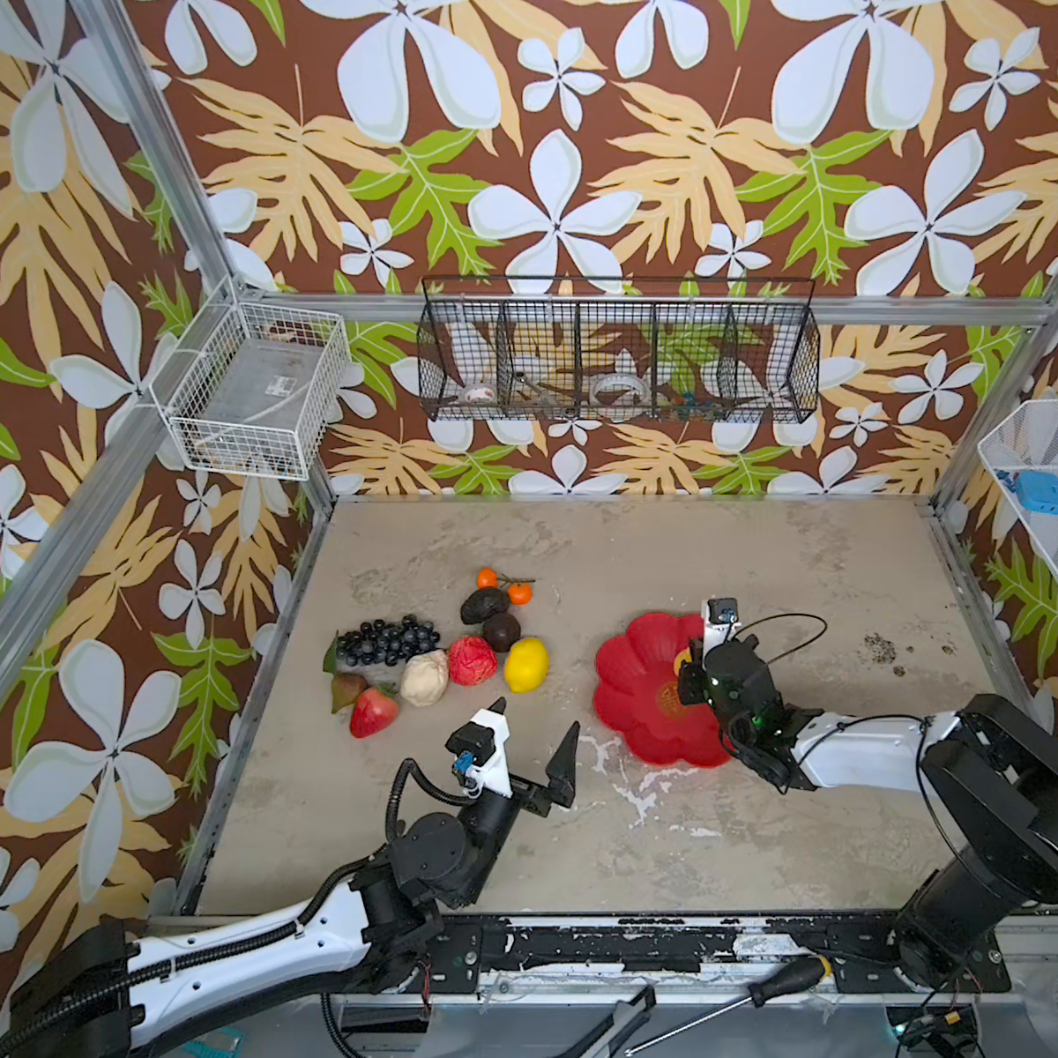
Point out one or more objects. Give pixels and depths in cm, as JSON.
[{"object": "aluminium rear crossbar", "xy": [294, 305], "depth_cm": 92.8}, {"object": "black base rail", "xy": [856, 951], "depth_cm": 75.9}, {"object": "red green fig", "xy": [346, 687], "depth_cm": 93.4}, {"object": "black wire basket", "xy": [748, 346], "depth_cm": 98.1}, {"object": "orange tangerine pair", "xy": [520, 591], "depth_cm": 106.1}, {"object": "black handled screwdriver", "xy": [794, 976], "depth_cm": 72.6}]
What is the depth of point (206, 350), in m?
0.837
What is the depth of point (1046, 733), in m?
0.501
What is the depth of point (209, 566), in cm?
90.8
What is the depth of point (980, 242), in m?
0.894
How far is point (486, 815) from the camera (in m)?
0.655
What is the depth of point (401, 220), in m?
0.865
